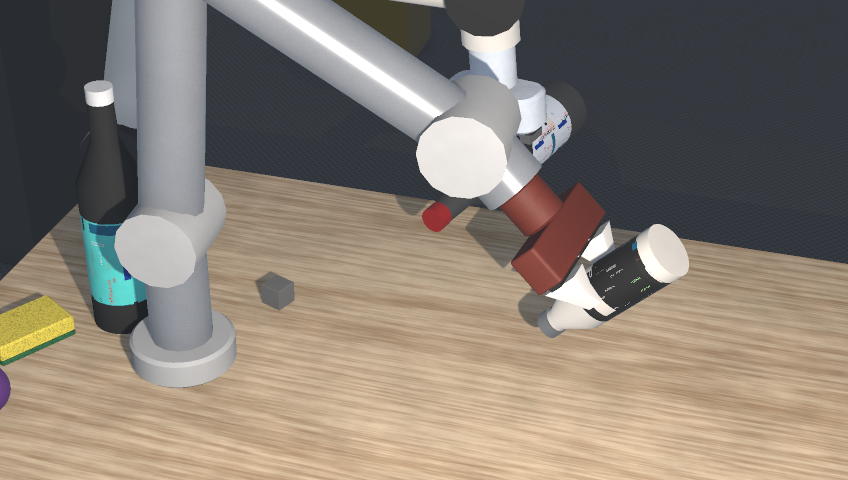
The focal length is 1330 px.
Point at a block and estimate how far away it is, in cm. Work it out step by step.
Position in the image: (278, 292)
Opposite edges: (276, 275), (279, 310)
Apparent span = sqrt((279 - 276)^2 + (310 - 275)^2) = 35 px
Real span: about 4.3 cm
Depth = focal length * real span / apparent span = 1330 * 4.3 / 35 = 163.4 cm
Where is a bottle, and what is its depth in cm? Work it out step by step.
Position in the image: (622, 280)
Opposite edges: (596, 262), (625, 309)
Apparent span = sqrt((625 - 596)^2 + (309 - 262)^2) = 55 px
Real span: about 5.6 cm
Depth = focal length * real span / apparent span = 1330 * 5.6 / 55 = 135.4 cm
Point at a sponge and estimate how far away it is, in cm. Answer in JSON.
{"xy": [33, 328], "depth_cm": 152.3}
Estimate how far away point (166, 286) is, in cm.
141.1
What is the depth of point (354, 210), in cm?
180.9
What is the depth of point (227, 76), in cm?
437.6
